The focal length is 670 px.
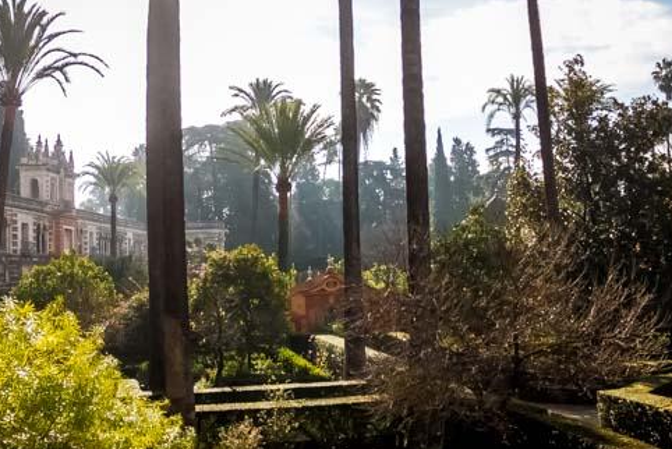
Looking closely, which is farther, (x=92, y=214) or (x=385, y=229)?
(x=92, y=214)

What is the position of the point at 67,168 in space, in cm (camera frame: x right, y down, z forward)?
(-2127, -449, 5192)

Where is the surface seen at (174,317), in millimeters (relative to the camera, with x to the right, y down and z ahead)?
(-2393, 1377, 9816)

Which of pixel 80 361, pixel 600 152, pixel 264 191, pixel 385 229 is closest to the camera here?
pixel 80 361

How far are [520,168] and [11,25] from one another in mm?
19979

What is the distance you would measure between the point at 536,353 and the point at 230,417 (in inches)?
218

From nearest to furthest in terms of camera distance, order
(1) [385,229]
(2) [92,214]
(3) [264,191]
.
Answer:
(1) [385,229] → (2) [92,214] → (3) [264,191]

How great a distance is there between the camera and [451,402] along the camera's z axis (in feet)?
37.7

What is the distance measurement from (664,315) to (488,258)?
28.5 ft

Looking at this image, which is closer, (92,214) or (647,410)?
(647,410)

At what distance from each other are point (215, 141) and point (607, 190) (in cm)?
5899

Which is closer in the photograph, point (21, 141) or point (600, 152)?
point (600, 152)

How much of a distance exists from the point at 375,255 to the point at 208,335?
314 inches

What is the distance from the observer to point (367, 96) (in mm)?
61650

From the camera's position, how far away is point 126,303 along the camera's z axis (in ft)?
83.4

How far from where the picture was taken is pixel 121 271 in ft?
124

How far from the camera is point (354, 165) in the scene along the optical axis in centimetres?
1958

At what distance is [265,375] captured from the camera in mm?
20557

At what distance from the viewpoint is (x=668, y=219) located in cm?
2299

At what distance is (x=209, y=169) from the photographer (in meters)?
73.7

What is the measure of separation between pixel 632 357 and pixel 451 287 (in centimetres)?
399

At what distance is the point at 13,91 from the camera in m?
25.0

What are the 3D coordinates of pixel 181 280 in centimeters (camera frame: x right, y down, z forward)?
(-228, 84, 981)
